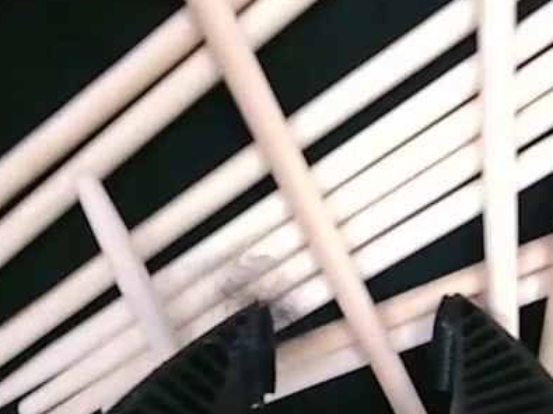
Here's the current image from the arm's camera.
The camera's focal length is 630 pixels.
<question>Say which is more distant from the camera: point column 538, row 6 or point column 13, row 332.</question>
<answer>Point column 13, row 332.</answer>
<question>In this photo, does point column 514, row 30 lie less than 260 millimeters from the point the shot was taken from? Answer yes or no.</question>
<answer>Yes.</answer>
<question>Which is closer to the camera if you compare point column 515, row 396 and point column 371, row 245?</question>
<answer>Point column 515, row 396.</answer>
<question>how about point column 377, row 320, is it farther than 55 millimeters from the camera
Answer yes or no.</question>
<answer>Yes.</answer>
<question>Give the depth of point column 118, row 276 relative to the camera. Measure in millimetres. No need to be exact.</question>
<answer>129 millimeters.</answer>
